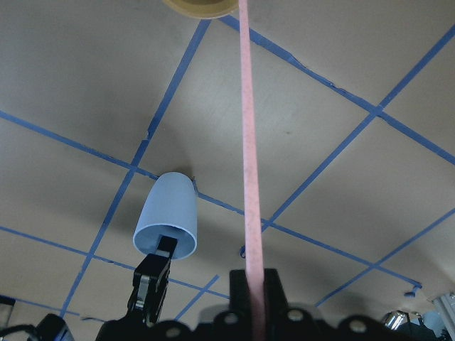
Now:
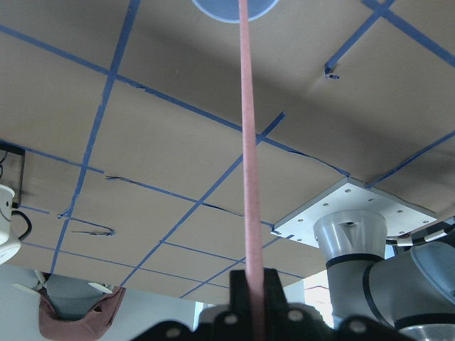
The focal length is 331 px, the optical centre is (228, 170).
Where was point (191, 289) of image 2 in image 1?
out of view
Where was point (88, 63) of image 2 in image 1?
[73, 249]
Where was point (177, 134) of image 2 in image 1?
hidden
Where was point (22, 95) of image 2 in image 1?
[20, 267]
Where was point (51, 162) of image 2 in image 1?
[36, 308]
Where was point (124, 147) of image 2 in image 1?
[97, 297]
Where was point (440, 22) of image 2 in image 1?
[308, 227]
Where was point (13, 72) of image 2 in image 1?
[17, 254]
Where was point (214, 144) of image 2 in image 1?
[168, 294]
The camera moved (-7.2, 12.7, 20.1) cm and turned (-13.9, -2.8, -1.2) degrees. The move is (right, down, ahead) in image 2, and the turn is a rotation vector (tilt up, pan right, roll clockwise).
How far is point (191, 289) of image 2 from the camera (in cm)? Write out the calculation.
Match in image 1: out of view, so can't triangulate
Estimated depth: about 119.9 cm
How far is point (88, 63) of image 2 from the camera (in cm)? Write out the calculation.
Match in image 1: (73, 249)
Lens distortion: small
With the camera's turn undone = (73, 249) rotated by (13.9, 2.8, 1.2) degrees = (95, 164)
Parallax in y = 164 - 63 = 101 px
Pixels from centre = 164 - 170 = -6 px
Depth = (focal length * move down - pixels from centre * move ahead) / parallax = (331 * 12.7 - (-6) * 20.1) / 101 = (4203.7 - (-120.6)) / 101 = 4324.3 / 101 = 42.8 cm
